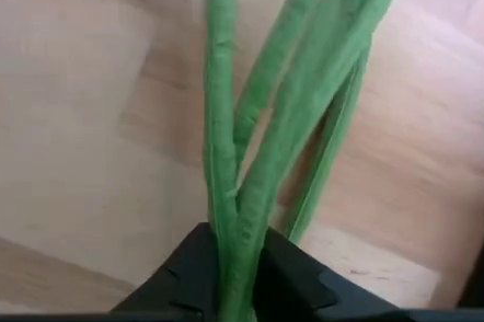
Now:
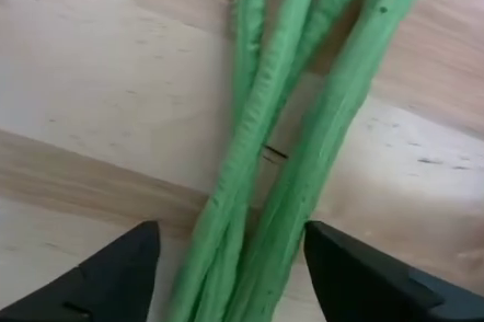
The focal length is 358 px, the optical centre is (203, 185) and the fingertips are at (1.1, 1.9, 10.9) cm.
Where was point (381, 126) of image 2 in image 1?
[320, 243]
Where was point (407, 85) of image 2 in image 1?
[339, 210]
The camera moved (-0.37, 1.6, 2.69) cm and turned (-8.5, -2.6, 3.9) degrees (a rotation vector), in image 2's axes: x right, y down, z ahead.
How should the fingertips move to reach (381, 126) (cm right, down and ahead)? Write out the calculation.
Same point in image 1: (320, 243)
Lens distortion: small
Without the rotation = (320, 243) rotated by (8.5, 2.6, -3.9) degrees = (339, 181)
Parallax in y = 181 - 126 = 55 px
Pixels from centre = 181 - 185 = -4 px
Depth = (focal length * move down - pixels from centre * move ahead) / parallax = (358 * 1.6 - (-4) * 2.69) / 55 = (572.8 - (-10.76)) / 55 = 583.56 / 55 = 10.6 cm
Right of the camera = (x - centre x) * depth / focal length = (381 - 203) * 10.6 / 358 = 5.3 cm
Down from the camera = (y - centre y) * depth / focal length = (126 - 185) * 10.6 / 358 = -1.7 cm
Offset = (right, down, depth) - fingertips = (5.3, -1.7, 10.6) - (1.1, 1.9, 10.9) = (4.2, -3.6, -0.3) cm
Between the fingers? no
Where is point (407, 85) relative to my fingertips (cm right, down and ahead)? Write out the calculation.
Same point in image 1: (339, 210)
Lens distortion: small
Without the rotation = (339, 210) rotated by (8.5, 2.6, -3.9) degrees = (358, 147)
Parallax in y = 147 - 85 = 62 px
Pixels from centre = 147 - 185 = -38 px
Depth = (focal length * move down - pixels from centre * move ahead) / parallax = (358 * 1.6 - (-38) * 2.69) / 62 = (572.8 - (-102.22)) / 62 = 675.02 / 62 = 10.9 cm
Right of the camera = (x - centre x) * depth / focal length = (407 - 203) * 10.9 / 358 = 6.2 cm
Down from the camera = (y - centre y) * depth / focal length = (85 - 185) * 10.9 / 358 = -3.0 cm
Offset = (right, down, depth) - fingertips = (6.2, -3.0, 10.9) - (1.1, 1.9, 10.9) = (5.1, -4.9, 0.0) cm
Between the fingers? no
